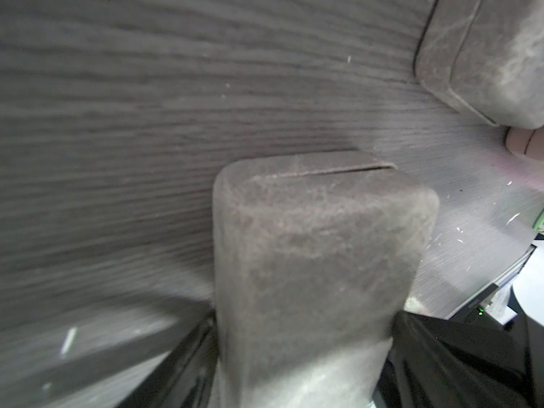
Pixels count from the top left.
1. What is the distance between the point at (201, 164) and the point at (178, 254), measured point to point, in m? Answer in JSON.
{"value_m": 0.028}
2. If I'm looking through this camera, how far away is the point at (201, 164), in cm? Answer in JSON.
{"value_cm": 6.7}
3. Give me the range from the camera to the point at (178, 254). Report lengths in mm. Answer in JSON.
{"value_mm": 78}
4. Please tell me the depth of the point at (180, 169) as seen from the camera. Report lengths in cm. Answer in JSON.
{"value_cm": 6.6}
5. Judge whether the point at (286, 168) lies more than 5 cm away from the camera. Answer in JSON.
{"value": true}
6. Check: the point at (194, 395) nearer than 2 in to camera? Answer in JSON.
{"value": false}
